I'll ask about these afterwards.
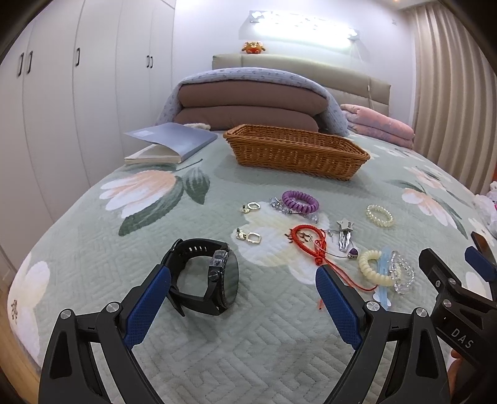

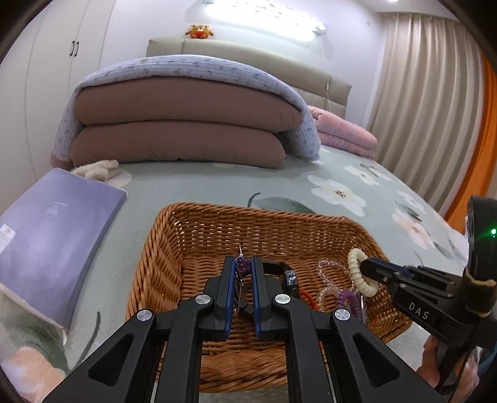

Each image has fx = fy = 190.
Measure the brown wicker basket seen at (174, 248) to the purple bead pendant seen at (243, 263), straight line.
11.4 cm

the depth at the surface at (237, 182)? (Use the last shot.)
42.5 cm

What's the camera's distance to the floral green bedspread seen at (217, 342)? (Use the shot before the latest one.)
11.1 cm

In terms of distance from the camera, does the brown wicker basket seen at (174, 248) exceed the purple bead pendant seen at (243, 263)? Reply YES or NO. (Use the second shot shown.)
YES

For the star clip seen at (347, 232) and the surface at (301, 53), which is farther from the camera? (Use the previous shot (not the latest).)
the surface at (301, 53)

